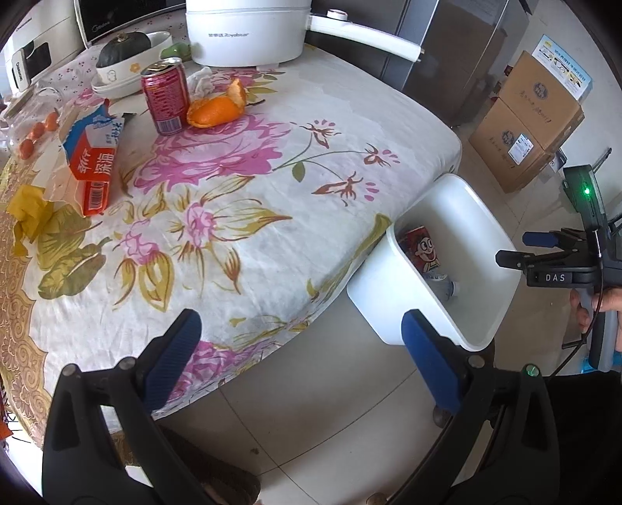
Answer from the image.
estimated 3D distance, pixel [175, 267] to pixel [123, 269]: 5 cm
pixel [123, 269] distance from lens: 16 cm
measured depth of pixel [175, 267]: 17 cm
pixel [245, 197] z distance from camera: 20 cm
